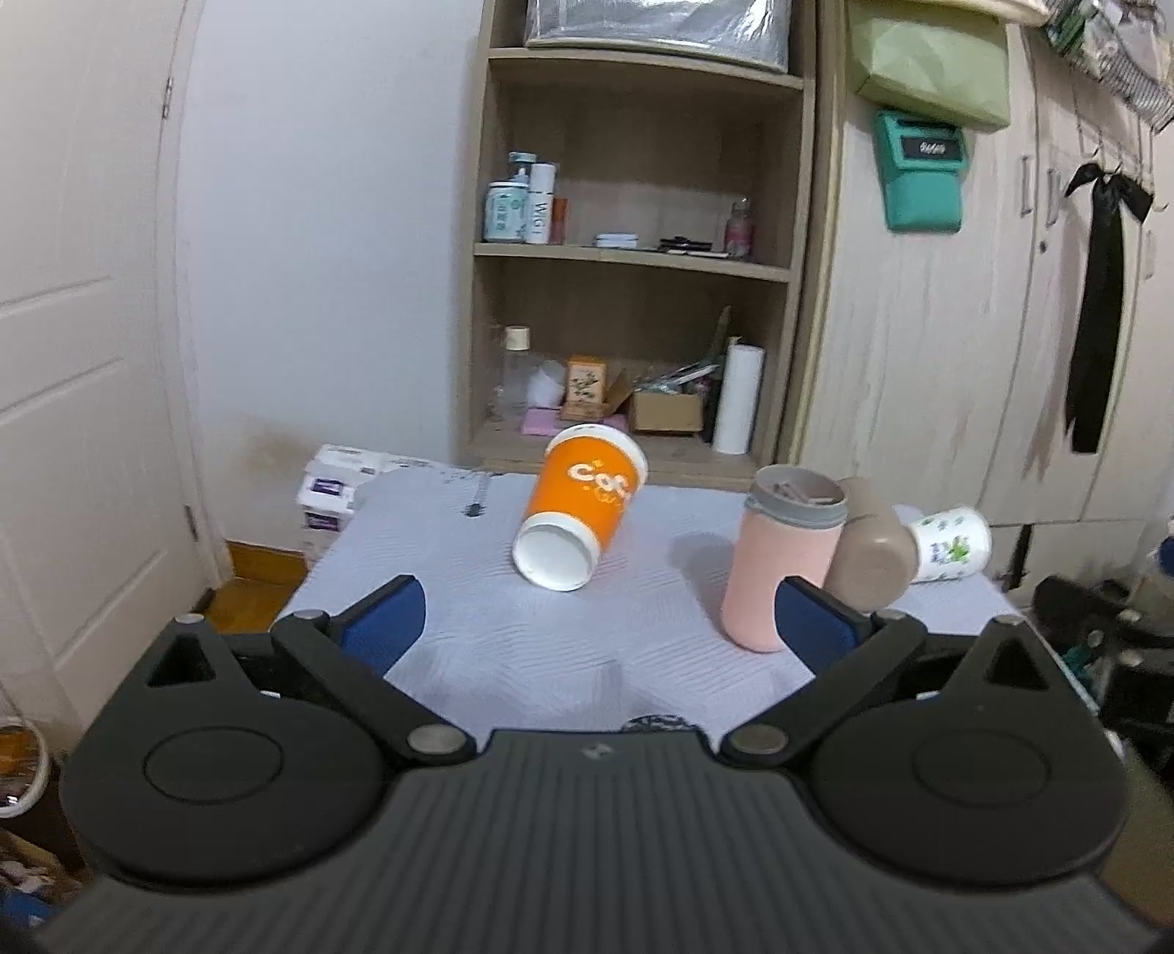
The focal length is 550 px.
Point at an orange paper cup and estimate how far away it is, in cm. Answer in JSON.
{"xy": [593, 468], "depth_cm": 42.7}
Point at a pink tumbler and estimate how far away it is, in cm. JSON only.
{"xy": [792, 521], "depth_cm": 29.3}
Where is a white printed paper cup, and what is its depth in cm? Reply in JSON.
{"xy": [952, 538], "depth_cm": 39.7}
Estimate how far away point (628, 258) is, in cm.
74.8
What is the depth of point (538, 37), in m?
0.607
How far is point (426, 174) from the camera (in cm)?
101.1
